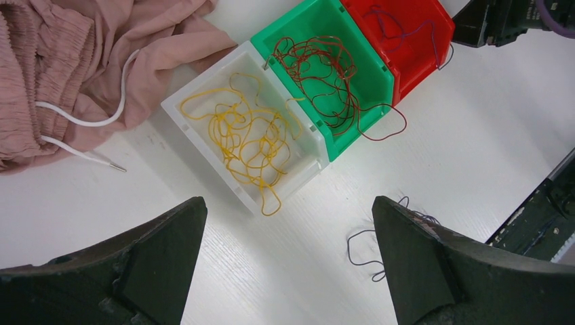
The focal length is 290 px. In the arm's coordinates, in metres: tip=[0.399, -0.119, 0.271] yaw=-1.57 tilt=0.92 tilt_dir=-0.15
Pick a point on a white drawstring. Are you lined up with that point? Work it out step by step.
White drawstring: pixel (92, 124)
Spot straight below the gripper: (252, 182)
Gap right in the picture ≈ -0.175 m
Gap up in the picture ≈ 0.065 m
Picture right, in the arm's axes = (cos(yaw), sin(yaw)) = (cos(-1.57), sin(-1.57)) = (0.001, -1.000)
Picture up, in the arm's axes = (-sin(yaw), cos(yaw)) = (1.000, 0.001)
Move = gap right × picture right + gap up × picture up = -0.175 × (0.001, -1.000) + 0.065 × (1.000, 0.001) = (0.065, 0.175) m
Goal = tip + move = (0.399, -0.119) + (0.065, 0.175) = (0.464, 0.056) m
Length of the move = √(0.065² + 0.175²) = 0.187 m
Lined up (within 0.02 m)? 0.187 ≥ 0.02, so no
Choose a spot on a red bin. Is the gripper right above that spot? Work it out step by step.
Red bin: pixel (420, 16)
Spot straight below the gripper: (252, 182)
Gap right in the picture ≈ 0.231 m
Gap up in the picture ≈ 0.231 m
Picture right, in the arm's axes = (cos(yaw), sin(yaw)) = (cos(-1.57), sin(-1.57)) = (0.001, -1.000)
Picture up, in the arm's axes = (-sin(yaw), cos(yaw)) = (1.000, 0.001)
Move = gap right × picture right + gap up × picture up = 0.231 × (0.001, -1.000) + 0.231 × (1.000, 0.001) = (0.231, -0.231) m
Goal = tip + move = (0.399, -0.119) + (0.231, -0.231) = (0.630, -0.350) m
Length of the move = √(0.231² + (-0.231)²) = 0.327 m
Lined up (within 0.02 m)? 0.327 ≥ 0.02, so no
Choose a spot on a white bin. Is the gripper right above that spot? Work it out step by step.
White bin: pixel (244, 61)
Spot straight below the gripper: (252, 182)
Gap right in the picture ≈ -0.013 m
Gap up in the picture ≈ 0.141 m
Picture right, in the arm's axes = (cos(yaw), sin(yaw)) = (cos(-1.57), sin(-1.57)) = (0.001, -1.000)
Picture up, in the arm's axes = (-sin(yaw), cos(yaw)) = (1.000, 0.001)
Move = gap right × picture right + gap up × picture up = -0.013 × (0.001, -1.000) + 0.141 × (1.000, 0.001) = (0.141, 0.013) m
Goal = tip + move = (0.399, -0.119) + (0.141, 0.013) = (0.540, -0.106) m
Length of the move = √(0.141² + 0.013²) = 0.142 m
Lined up (within 0.02 m)? 0.142 ≥ 0.02, so no
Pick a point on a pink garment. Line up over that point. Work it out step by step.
Pink garment: pixel (85, 34)
Spot straight below the gripper: (252, 182)
Gap right in the picture ≈ -0.181 m
Gap up in the picture ≈ 0.161 m
Picture right, in the arm's axes = (cos(yaw), sin(yaw)) = (cos(-1.57), sin(-1.57)) = (0.001, -1.000)
Picture up, in the arm's axes = (-sin(yaw), cos(yaw)) = (1.000, 0.001)
Move = gap right × picture right + gap up × picture up = -0.181 × (0.001, -1.000) + 0.161 × (1.000, 0.001) = (0.161, 0.181) m
Goal = tip + move = (0.399, -0.119) + (0.161, 0.181) = (0.560, 0.062) m
Length of the move = √(0.161² + 0.181²) = 0.242 m
Lined up before the move (within 0.02 m)? 0.242 ≥ 0.02, so no
